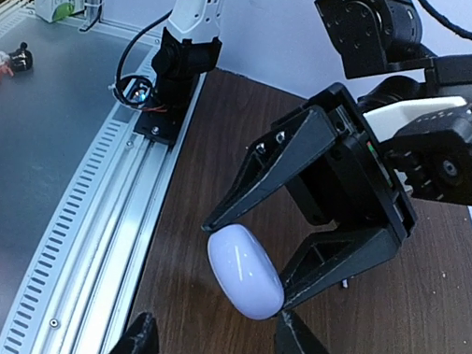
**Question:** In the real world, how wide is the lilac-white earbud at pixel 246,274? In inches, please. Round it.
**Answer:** 1 in

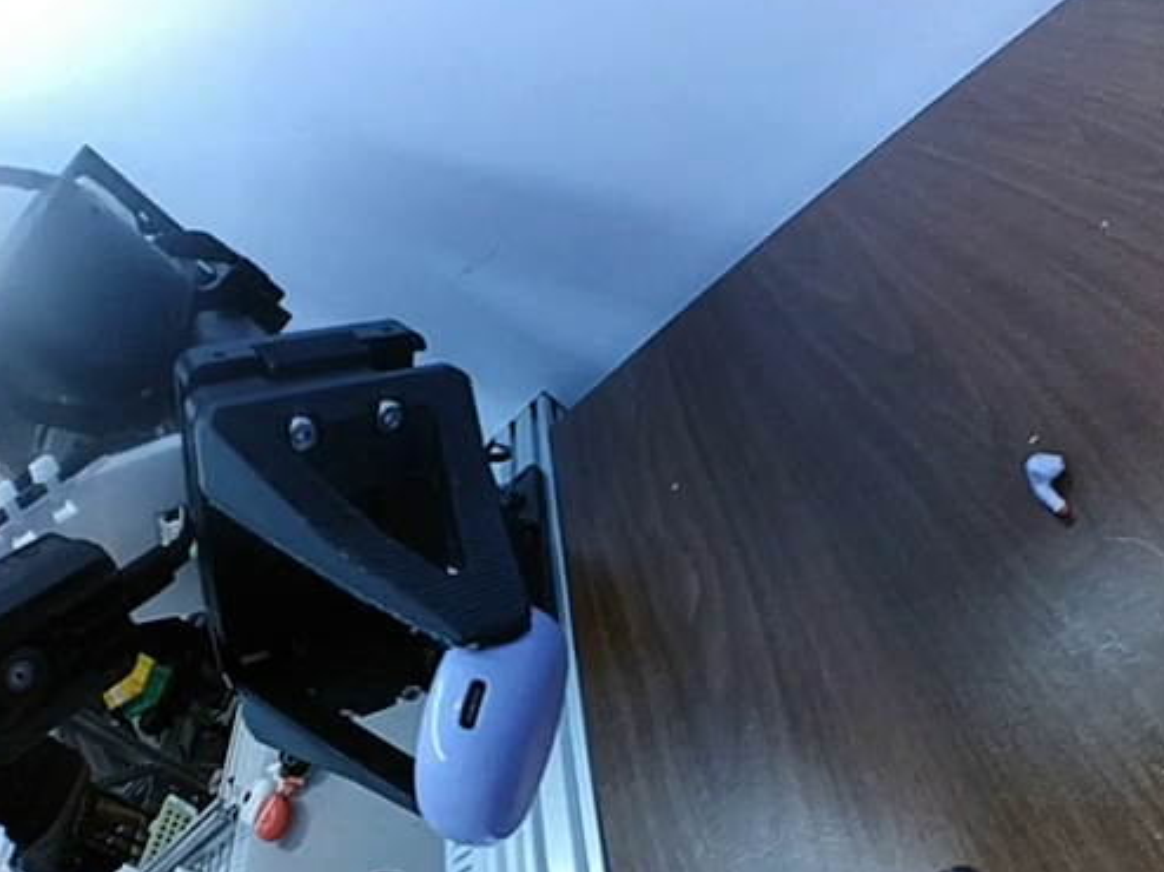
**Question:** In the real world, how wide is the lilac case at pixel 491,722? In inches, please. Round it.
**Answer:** 1 in

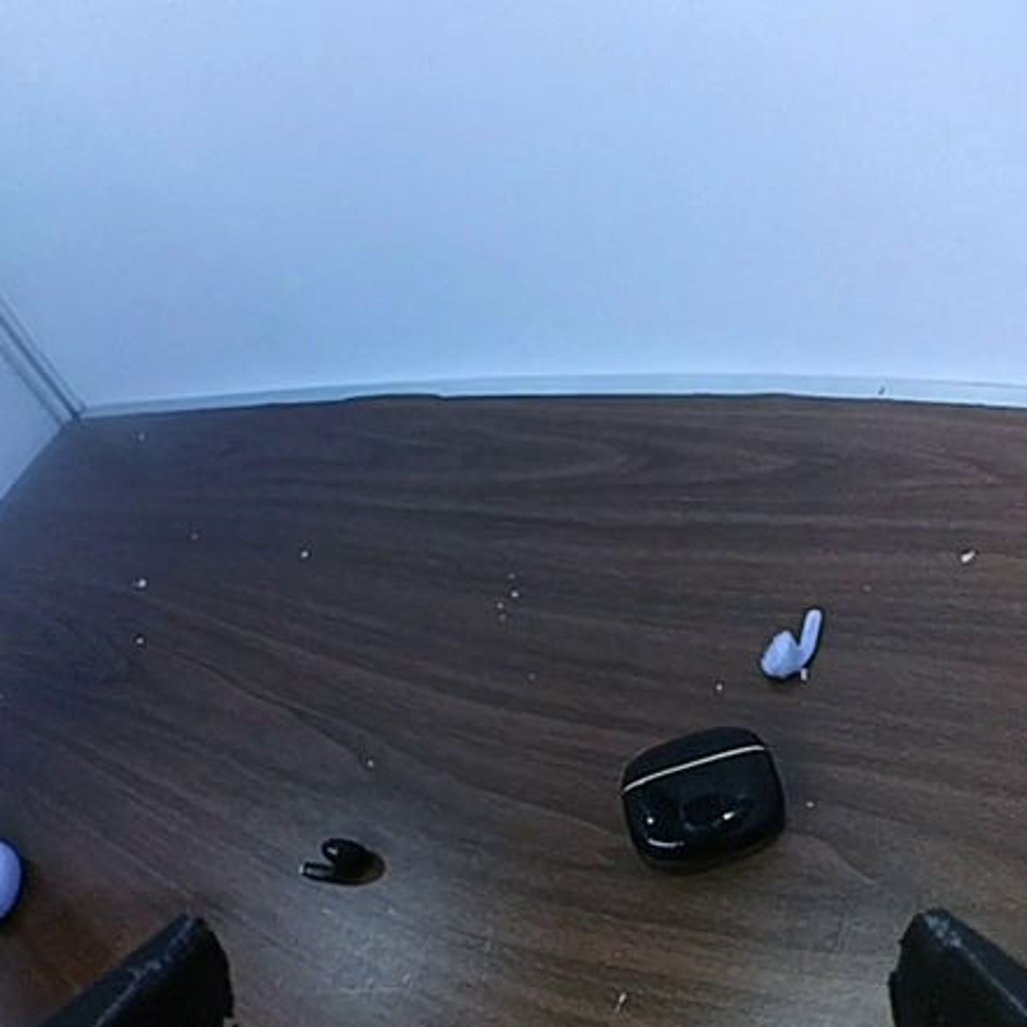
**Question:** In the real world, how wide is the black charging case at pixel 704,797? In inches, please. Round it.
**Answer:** 2 in

